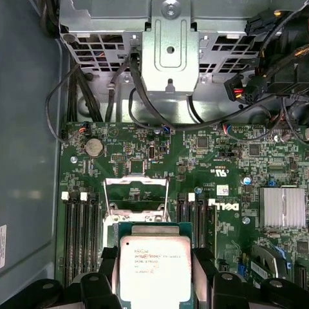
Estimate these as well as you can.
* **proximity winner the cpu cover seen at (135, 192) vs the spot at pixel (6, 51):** spot at pixel (6, 51)
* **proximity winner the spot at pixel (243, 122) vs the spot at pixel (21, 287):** spot at pixel (21, 287)
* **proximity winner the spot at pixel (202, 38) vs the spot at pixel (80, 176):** spot at pixel (202, 38)
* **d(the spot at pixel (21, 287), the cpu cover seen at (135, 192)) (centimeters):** 14
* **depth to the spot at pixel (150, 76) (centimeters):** 21
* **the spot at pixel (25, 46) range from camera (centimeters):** 20
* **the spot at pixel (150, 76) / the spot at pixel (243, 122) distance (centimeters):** 15
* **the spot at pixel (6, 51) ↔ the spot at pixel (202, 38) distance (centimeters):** 16
